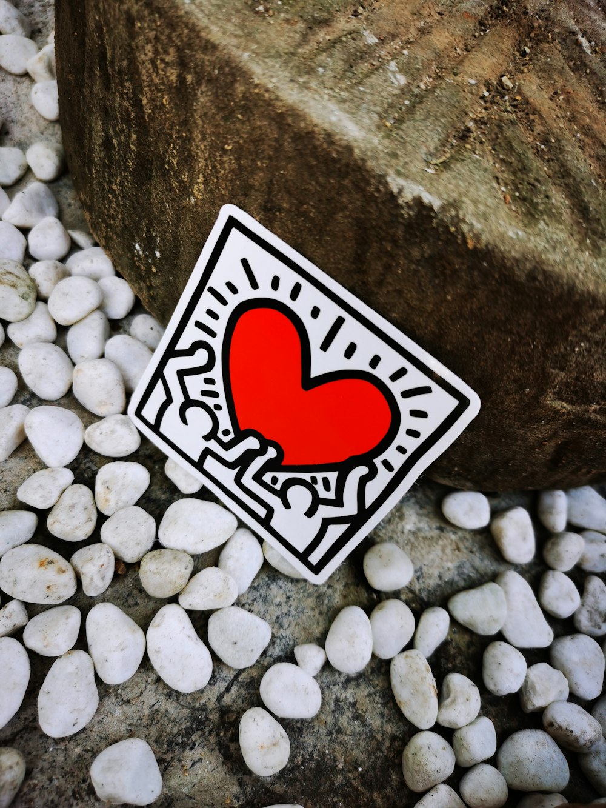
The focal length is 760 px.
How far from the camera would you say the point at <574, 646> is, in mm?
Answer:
Around 201 mm.
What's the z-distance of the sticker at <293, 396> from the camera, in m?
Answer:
About 0.169 m from the camera.
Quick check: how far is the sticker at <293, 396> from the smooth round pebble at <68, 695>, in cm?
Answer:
Roughly 8.0 cm in a straight line.
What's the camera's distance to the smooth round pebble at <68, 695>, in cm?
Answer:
The smooth round pebble at <68, 695> sits about 16.1 cm away.
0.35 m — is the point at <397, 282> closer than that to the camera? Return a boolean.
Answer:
true
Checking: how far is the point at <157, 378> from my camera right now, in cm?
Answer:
Depth: 18.6 cm.
